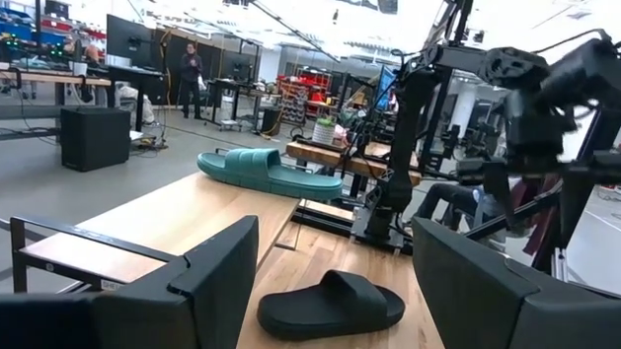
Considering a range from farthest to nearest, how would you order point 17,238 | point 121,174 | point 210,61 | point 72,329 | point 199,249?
point 210,61 > point 121,174 > point 17,238 > point 199,249 > point 72,329

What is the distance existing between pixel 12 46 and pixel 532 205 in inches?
164.01

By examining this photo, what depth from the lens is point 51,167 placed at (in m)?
2.849

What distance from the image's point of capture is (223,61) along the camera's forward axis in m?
5.043

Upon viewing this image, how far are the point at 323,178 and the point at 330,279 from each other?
0.180 m

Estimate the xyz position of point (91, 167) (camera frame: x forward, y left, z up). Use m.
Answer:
(2.957, 2.043, 0.068)

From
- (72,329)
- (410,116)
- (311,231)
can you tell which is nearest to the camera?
(72,329)

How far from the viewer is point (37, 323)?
0.111ft

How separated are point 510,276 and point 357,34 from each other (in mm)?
5148

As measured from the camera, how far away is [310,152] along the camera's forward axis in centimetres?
196.2

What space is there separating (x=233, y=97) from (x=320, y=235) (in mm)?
4734

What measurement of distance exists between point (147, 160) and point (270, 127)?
6.514 feet

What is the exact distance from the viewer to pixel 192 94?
203.39 inches

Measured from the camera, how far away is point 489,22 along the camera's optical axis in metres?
4.275

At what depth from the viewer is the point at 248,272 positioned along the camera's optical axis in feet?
0.305

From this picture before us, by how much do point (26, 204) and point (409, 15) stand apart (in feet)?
15.399

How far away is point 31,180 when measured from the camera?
2.506 metres

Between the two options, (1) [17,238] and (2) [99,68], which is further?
(2) [99,68]

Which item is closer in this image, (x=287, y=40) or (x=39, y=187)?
(x=39, y=187)

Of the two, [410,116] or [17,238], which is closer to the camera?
[17,238]

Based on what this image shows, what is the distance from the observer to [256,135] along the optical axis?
516.2 centimetres

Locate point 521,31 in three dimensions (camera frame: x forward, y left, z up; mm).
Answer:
(4217, -2807, 1909)

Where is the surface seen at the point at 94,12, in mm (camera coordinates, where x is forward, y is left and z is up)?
(3922, 2668, 2002)
